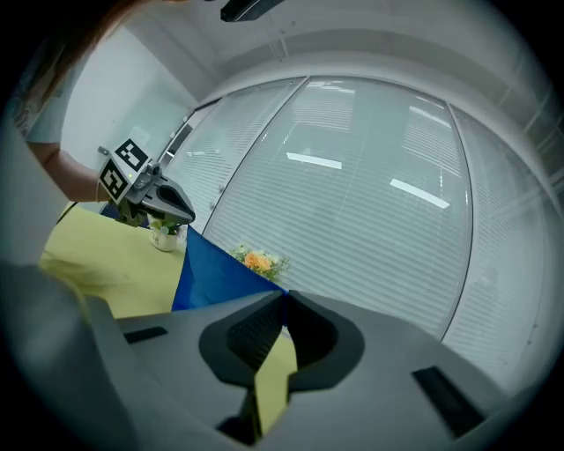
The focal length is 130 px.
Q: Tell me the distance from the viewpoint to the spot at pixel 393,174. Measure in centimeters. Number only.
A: 39.0
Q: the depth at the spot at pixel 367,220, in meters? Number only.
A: 0.390
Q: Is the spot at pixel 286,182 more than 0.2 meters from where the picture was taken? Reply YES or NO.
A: YES
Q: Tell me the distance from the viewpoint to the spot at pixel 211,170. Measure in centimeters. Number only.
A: 72.5
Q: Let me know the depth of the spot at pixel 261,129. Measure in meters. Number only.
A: 0.680
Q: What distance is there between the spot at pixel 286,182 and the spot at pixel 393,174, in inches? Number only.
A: 16.3
